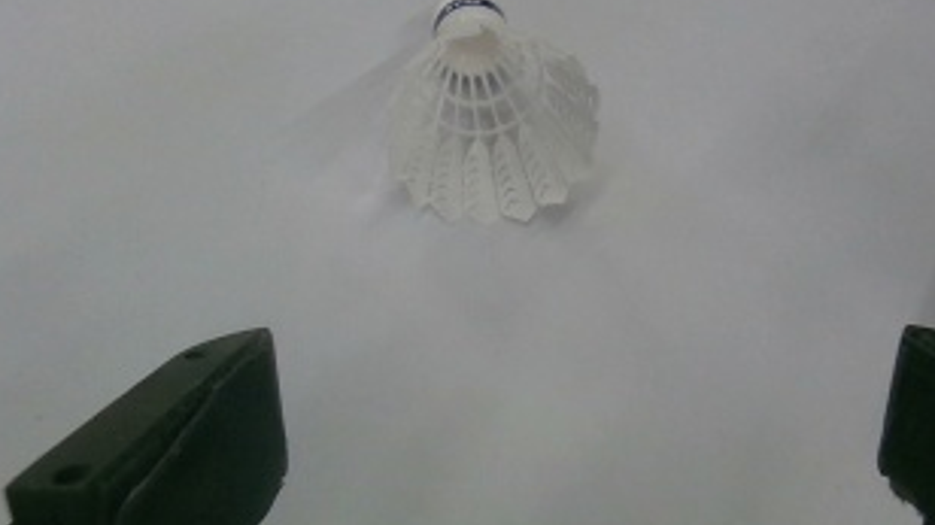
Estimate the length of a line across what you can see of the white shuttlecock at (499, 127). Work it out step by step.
Physical size ≈ 7.1 cm
Edge pixels: (405, 74), (585, 175)
Apparent size = sqrt((585 - 405)^2 + (175 - 74)^2) = 206 px
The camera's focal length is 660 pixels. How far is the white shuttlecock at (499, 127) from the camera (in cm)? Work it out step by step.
Depth = focal length * physical size / apparent size = 660 * 7.1 / 206 = 22.7 cm
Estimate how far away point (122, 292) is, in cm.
17.1
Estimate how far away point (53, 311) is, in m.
0.164
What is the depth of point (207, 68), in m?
0.205
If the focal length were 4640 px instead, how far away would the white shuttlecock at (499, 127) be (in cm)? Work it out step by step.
Depth = focal length * physical size / apparent size = 4640 * 7.1 / 206 = 159.9 cm
